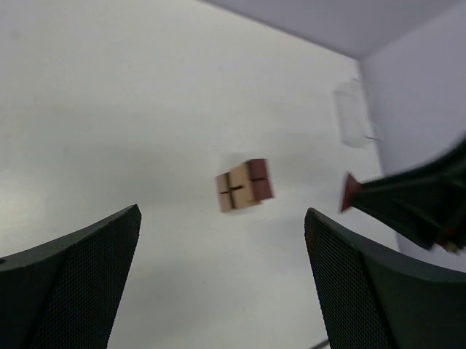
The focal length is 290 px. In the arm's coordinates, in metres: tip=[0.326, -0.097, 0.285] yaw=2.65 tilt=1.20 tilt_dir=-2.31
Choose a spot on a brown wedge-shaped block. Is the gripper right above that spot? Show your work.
Brown wedge-shaped block: at (263, 192)
Going straight down, the gripper lands at: (114, 231)
Gap right in the picture ≈ 0.190 m
Gap up in the picture ≈ 0.063 m
Picture right, in the arm's axes = (cos(yaw), sin(yaw)) = (cos(2.65), sin(2.65)) = (-0.882, 0.472)
Picture up, in the arm's axes = (-sin(yaw), cos(yaw)) = (-0.472, -0.882)
Move = gap right × picture right + gap up × picture up = 0.190 × (-0.882, 0.472) + 0.063 × (-0.472, -0.882) = (-0.197, 0.034) m
Target = tip + move = (0.326, -0.097) + (-0.197, 0.034) = (0.129, -0.063) m
Length of the move = √((-0.197)² + 0.034²) = 0.200 m
Lined up (within 0.02 m)? 0.200 ≥ 0.02, so no
